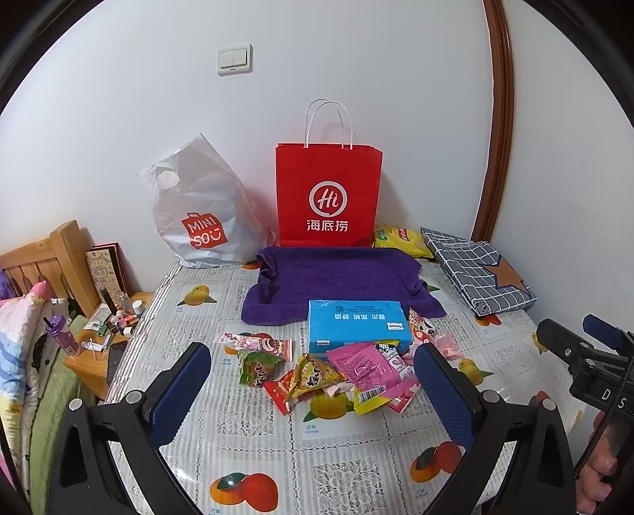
How far are the overlapping snack packets at column 335, row 376 and pixel column 332, row 313 from each other? Answer in inches. Answer: about 3.8 inches
depth of the overlapping snack packets at column 335, row 376
Answer in inches. Answer: about 11.8 inches
Which of pixel column 298, row 448 and pixel column 332, row 313 is at the front, depth-wise? Answer: pixel column 298, row 448
How far do you reckon pixel column 258, row 200 is from pixel column 274, row 228? Answer in inches. Answer: about 3.6 inches
How much distance lies between pixel column 297, row 454 and pixel column 298, row 448, point to point? Answer in inches. Answer: about 0.3 inches
Okay, pixel column 274, row 335 versus pixel column 297, row 454: which one's closer to the camera? Answer: pixel column 297, row 454
Say the depth of pixel column 258, row 200. Answer in inches. Answer: about 24.7 inches
